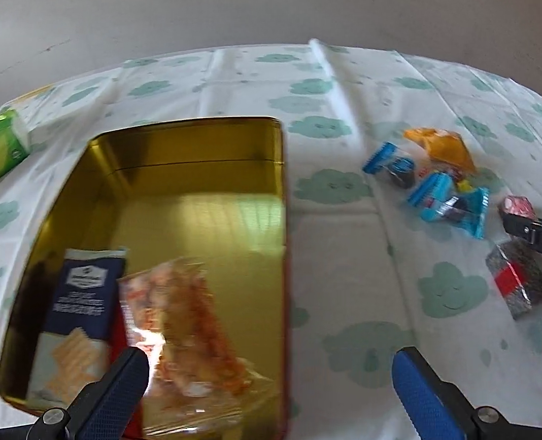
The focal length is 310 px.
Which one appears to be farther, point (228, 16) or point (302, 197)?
point (228, 16)

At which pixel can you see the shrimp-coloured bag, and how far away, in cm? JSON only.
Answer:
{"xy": [187, 324], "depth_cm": 15.3}

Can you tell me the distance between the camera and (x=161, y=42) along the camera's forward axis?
1.024m

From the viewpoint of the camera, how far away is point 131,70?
46.1 centimetres

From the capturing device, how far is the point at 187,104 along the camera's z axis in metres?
0.368

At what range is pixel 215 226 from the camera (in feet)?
0.796

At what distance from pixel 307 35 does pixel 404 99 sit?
33.31 inches

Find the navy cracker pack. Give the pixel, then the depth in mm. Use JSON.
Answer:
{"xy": [80, 309], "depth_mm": 165}

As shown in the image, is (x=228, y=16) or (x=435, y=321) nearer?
(x=435, y=321)

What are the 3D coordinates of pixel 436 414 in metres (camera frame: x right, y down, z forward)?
(0.047, 0.053, 0.066)

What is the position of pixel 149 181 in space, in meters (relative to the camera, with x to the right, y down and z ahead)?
(-0.113, -0.038, 0.278)

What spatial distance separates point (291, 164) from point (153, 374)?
0.697 feet

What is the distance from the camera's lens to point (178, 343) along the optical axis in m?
0.142

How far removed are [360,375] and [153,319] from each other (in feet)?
0.413

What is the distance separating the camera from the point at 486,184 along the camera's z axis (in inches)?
10.81

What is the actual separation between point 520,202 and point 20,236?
1.611ft

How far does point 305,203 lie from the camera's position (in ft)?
0.836

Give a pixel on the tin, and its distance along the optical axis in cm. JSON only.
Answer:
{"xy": [192, 147], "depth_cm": 27.1}

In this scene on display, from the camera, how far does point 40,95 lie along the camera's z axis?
1.592 ft

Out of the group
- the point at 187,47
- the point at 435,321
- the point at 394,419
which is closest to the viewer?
the point at 394,419
